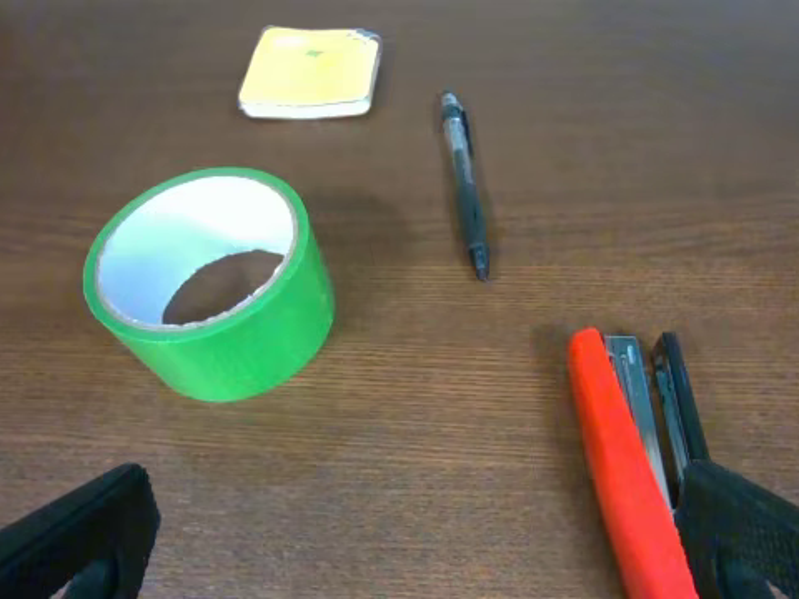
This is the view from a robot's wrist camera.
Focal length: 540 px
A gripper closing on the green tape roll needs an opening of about 8.1 cm.
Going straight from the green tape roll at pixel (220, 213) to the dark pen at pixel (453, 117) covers 14.5 cm.
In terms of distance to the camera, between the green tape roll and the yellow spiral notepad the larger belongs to the yellow spiral notepad.
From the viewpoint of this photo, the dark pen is 31.3 cm away.
